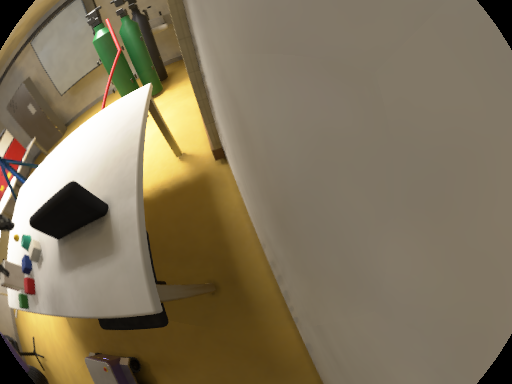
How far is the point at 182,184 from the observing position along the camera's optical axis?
1.363 meters

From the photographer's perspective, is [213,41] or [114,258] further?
[114,258]

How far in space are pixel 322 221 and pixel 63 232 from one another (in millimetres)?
881

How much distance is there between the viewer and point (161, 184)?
4.520 ft

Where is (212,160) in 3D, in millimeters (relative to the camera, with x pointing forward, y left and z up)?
(1456, 371, 269)

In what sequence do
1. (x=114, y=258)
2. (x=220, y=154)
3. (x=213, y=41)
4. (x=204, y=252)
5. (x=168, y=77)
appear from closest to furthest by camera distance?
(x=213, y=41), (x=114, y=258), (x=204, y=252), (x=220, y=154), (x=168, y=77)

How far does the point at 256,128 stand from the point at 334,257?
6.31 inches

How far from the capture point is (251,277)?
101.7 centimetres

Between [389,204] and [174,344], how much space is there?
140.5 centimetres

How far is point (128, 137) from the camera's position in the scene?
621 mm

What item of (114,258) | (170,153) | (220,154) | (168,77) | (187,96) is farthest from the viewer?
(168,77)

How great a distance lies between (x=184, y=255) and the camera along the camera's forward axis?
43.15 inches

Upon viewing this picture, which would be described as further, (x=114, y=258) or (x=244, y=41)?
(x=114, y=258)

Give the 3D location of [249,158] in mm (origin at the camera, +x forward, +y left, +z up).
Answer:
(330, 12, 63)

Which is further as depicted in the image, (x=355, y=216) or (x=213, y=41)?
(x=213, y=41)

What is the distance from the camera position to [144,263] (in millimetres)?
383

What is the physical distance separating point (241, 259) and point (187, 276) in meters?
0.392

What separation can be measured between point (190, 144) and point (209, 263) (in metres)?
1.100

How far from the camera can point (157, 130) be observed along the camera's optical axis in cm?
173.2

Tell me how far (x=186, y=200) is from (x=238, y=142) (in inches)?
40.89

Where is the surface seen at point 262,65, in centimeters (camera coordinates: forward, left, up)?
(11.0, -0.5, 9.6)

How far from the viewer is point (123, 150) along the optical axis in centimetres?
58.4

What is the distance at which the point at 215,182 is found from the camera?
135.2 centimetres
